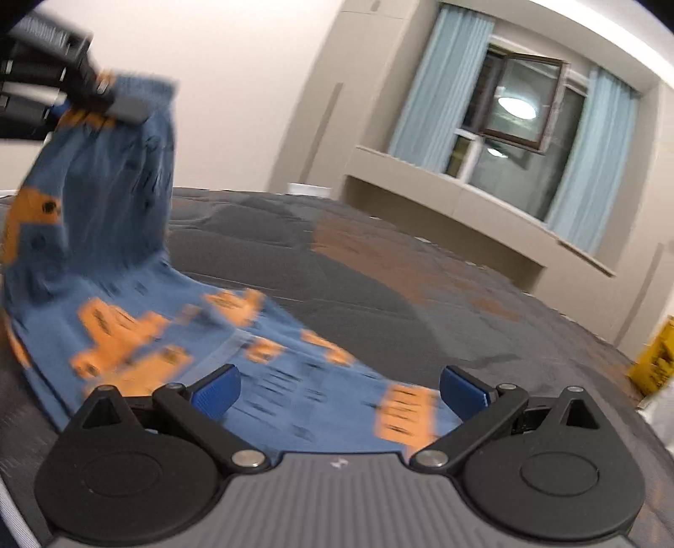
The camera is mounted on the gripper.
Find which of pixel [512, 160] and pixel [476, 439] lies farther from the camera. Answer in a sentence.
Pixel [512, 160] sits farther back.
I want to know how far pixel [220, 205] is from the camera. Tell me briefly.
Roughly 2.1 ft from the viewpoint.
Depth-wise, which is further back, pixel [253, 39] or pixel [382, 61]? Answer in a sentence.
It would be pixel [382, 61].
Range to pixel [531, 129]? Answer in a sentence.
The camera is 6.6 ft from pixel [531, 129].
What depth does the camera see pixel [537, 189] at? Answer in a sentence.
The camera is 7.3 ft from pixel [537, 189].
